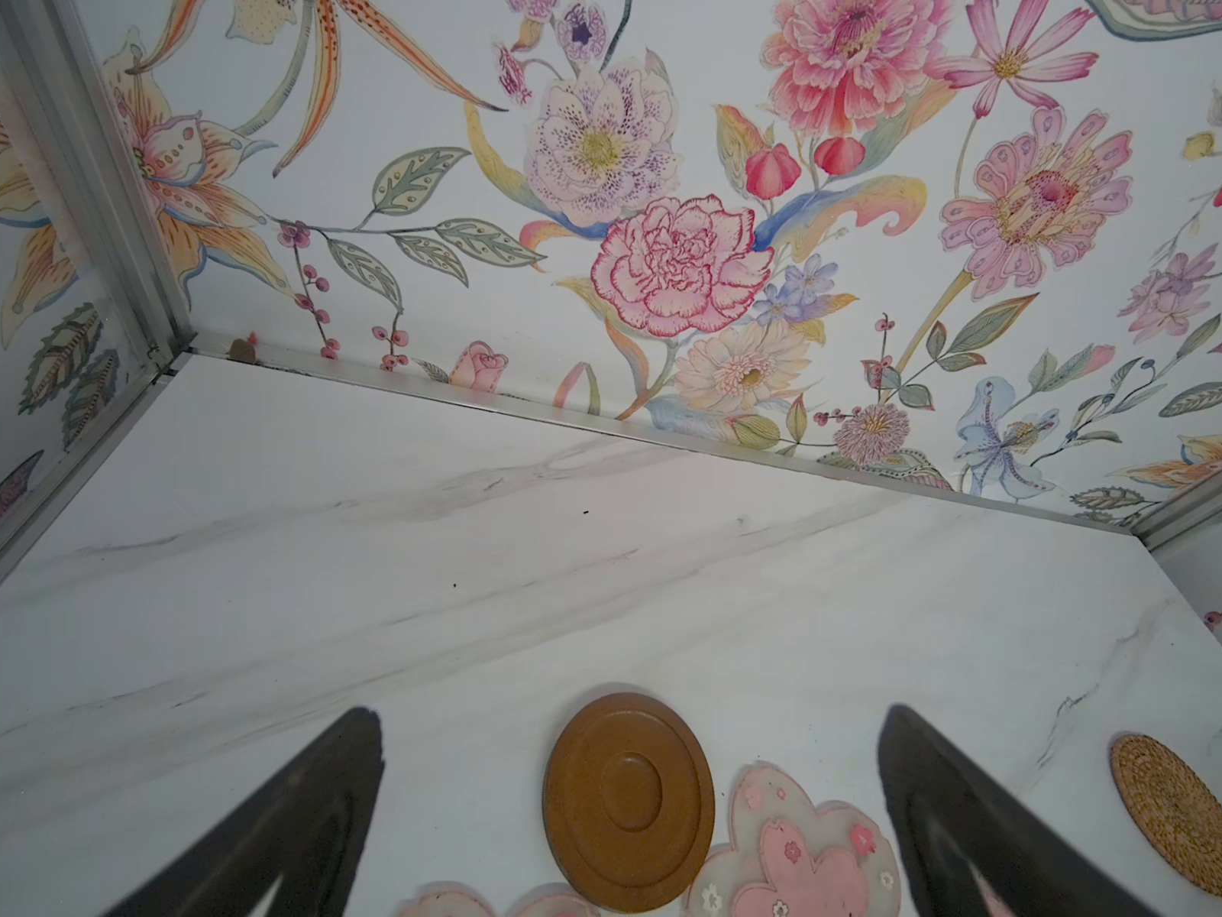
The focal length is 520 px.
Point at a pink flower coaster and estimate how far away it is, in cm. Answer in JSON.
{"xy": [808, 861], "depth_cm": 33.1}
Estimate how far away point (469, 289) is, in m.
0.470
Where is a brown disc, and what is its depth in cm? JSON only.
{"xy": [630, 788], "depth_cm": 32.4}
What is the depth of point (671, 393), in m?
0.557
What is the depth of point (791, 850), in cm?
33.3
